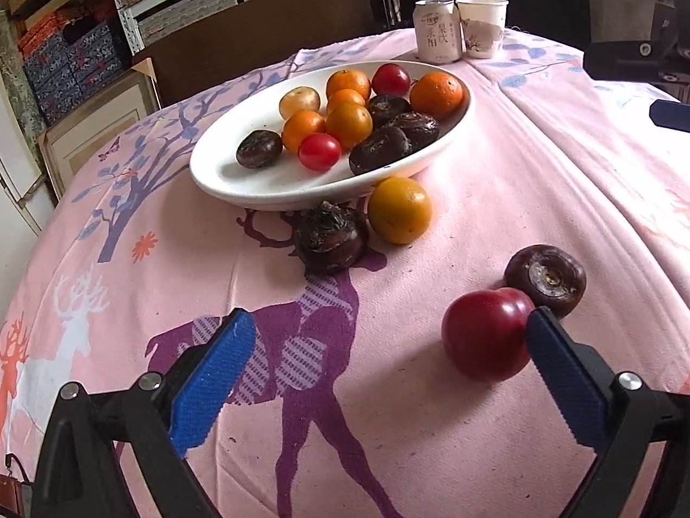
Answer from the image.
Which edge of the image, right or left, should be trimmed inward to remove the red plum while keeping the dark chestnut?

Right

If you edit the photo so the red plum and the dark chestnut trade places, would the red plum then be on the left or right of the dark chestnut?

Left

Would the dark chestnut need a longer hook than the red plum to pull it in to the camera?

Yes

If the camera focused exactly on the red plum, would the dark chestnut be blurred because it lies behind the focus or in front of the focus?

Behind the focus

